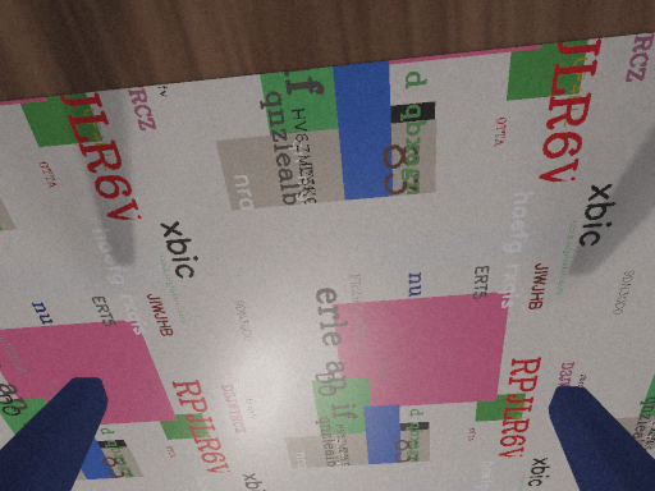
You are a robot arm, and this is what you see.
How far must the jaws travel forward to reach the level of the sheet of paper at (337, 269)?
2.1 cm
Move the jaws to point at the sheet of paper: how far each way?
Right 0.2 cm; up 2.0 cm
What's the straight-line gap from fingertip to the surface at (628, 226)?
7.9 cm
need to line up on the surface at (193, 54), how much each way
Left 2.6 cm; up 6.9 cm
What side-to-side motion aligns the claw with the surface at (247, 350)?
Left 2.3 cm
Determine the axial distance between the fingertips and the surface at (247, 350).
2.1 cm
